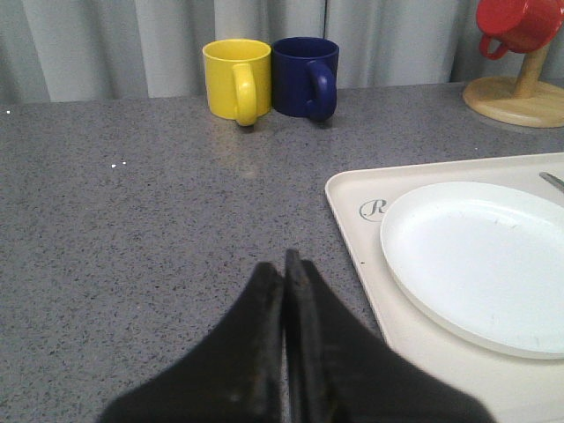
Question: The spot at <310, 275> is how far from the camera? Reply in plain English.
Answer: It's about 106 mm away.

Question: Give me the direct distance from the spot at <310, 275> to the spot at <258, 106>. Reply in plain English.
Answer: ~479 mm

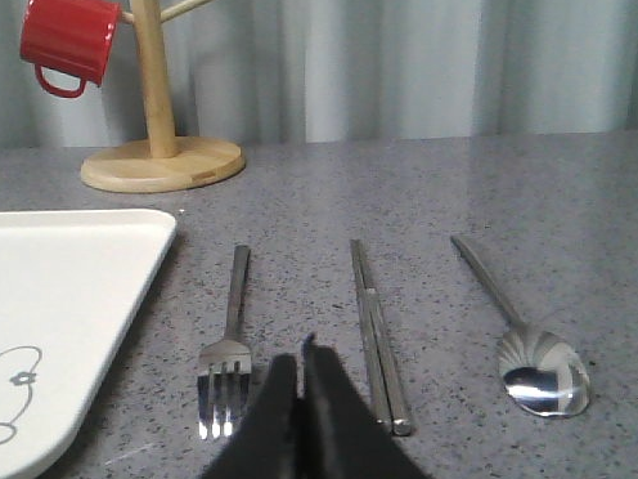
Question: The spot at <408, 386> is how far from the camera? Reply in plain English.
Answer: It's about 282 mm away.

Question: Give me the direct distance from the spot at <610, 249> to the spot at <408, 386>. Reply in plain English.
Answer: ~200 mm

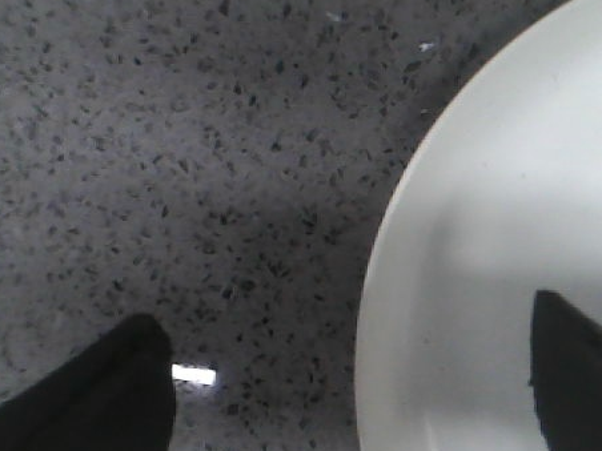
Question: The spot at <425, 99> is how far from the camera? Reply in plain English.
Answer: It's about 157 mm away.

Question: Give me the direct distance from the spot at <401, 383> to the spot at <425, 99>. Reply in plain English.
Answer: ~69 mm

